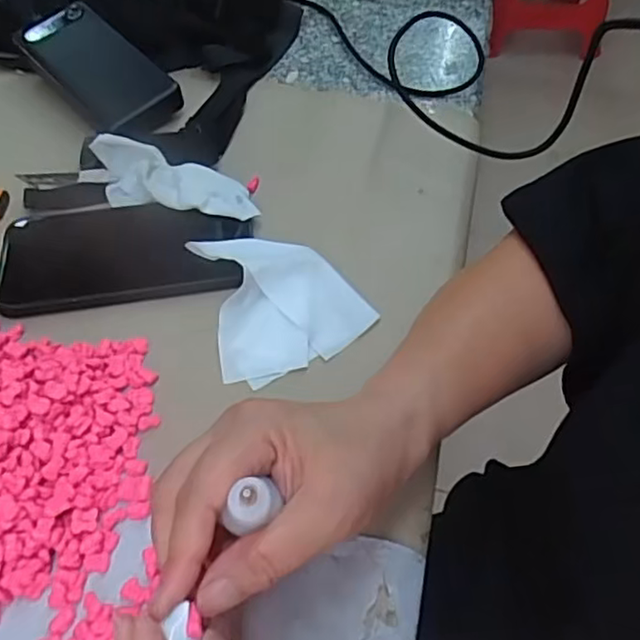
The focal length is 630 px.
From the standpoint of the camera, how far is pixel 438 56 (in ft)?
1.91

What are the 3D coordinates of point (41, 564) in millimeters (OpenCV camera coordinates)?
(-127, 109, 307)

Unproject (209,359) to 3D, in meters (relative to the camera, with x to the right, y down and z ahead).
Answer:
(-0.128, 0.042, 0.742)

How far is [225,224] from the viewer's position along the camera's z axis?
1.434 ft

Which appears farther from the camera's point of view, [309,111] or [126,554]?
[309,111]

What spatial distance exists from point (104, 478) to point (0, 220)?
0.724 ft

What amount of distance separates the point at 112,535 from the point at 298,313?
15.4cm

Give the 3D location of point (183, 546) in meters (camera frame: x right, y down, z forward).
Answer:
(-0.050, 0.081, 0.246)

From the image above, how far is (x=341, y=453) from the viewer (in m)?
0.27

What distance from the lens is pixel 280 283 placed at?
1.290 feet

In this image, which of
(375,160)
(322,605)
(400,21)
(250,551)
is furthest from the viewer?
(400,21)

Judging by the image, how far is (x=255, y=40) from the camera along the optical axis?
0.56 m

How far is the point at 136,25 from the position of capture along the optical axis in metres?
0.54

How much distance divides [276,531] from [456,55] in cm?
49.5

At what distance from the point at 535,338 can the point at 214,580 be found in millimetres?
203

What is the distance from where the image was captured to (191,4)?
0.54 m

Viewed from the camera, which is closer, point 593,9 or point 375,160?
point 375,160

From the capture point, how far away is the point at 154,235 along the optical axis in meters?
0.44

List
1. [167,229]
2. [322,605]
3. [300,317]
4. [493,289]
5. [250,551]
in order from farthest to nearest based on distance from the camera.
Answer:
[167,229]
[300,317]
[493,289]
[322,605]
[250,551]

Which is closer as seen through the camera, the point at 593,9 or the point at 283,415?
the point at 283,415

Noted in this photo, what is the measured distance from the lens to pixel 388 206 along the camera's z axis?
0.47 m

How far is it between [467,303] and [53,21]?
1.456ft

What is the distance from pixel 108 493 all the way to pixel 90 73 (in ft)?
1.19
